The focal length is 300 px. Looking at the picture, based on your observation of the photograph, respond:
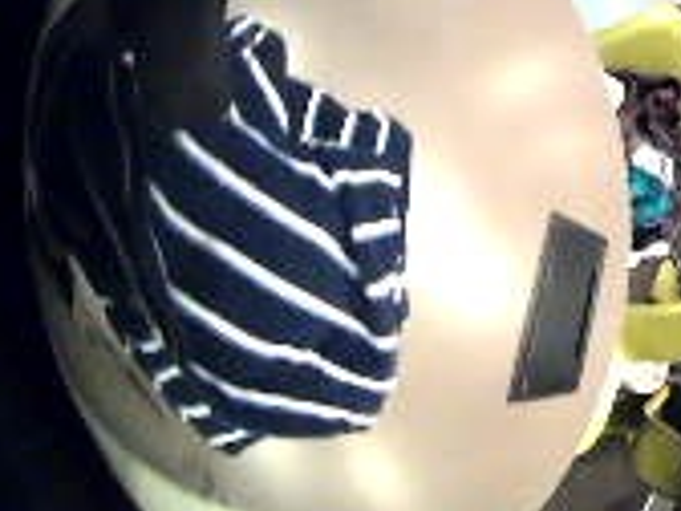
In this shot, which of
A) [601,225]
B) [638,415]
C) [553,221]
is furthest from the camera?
[638,415]

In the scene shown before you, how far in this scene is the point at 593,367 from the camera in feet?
1.137

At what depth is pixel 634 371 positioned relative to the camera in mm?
1034

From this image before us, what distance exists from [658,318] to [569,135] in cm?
61.5

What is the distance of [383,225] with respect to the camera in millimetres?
230

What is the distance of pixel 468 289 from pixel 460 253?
3.6cm

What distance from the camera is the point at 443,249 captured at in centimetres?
26.8

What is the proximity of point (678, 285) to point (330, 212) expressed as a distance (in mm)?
2225

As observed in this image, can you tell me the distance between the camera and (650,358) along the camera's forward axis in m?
0.681

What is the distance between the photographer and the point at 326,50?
0.222 m

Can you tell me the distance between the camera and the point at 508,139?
26.6cm

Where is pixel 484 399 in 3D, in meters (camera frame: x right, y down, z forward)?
(0.125, 0.157, 0.303)

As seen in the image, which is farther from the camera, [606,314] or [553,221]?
[606,314]

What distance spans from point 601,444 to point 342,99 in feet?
7.820

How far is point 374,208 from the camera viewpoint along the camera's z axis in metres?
0.227

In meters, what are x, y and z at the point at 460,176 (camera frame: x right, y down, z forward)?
(0.101, -0.069, 0.261)

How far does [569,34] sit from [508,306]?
373 millimetres

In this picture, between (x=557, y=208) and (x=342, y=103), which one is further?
(x=557, y=208)

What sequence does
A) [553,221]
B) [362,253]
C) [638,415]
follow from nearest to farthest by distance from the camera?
[362,253], [553,221], [638,415]

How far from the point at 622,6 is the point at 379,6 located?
3.489 ft

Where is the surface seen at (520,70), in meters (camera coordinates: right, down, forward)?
(0.171, -0.200, 0.256)

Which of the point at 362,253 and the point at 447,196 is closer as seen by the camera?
the point at 362,253

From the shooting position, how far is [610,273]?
332 millimetres
